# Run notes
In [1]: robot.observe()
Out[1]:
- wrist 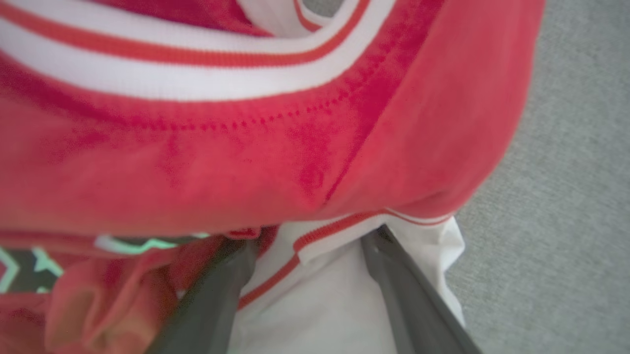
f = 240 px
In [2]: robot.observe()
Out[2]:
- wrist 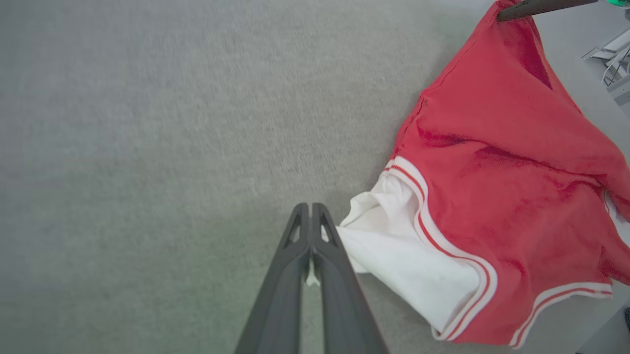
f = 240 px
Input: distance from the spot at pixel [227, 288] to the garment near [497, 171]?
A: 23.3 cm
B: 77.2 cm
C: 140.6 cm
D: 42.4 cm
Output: A: 23.3 cm
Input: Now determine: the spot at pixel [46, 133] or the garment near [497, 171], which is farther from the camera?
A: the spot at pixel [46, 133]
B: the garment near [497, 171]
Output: B: the garment near [497, 171]
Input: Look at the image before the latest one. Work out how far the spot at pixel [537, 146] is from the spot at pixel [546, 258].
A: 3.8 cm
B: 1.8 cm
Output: A: 3.8 cm
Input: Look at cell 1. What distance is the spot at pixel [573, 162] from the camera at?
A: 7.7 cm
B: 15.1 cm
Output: A: 7.7 cm
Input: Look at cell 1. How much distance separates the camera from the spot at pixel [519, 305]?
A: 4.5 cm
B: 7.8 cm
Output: B: 7.8 cm
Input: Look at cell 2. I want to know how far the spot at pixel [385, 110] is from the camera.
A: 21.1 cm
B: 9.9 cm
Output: A: 21.1 cm
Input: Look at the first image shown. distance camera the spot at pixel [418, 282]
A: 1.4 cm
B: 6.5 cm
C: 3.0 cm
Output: B: 6.5 cm
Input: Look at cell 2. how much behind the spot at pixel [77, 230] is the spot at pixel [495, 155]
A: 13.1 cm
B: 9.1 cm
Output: B: 9.1 cm
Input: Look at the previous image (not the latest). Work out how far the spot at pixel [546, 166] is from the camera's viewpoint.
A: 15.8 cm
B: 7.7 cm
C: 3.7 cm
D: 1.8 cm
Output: B: 7.7 cm
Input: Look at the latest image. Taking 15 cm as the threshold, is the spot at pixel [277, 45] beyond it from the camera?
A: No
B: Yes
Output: B: Yes
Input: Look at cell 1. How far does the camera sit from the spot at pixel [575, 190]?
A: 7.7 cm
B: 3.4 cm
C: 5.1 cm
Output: A: 7.7 cm
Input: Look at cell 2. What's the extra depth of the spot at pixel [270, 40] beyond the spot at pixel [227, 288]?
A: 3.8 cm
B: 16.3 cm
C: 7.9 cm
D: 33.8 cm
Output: C: 7.9 cm
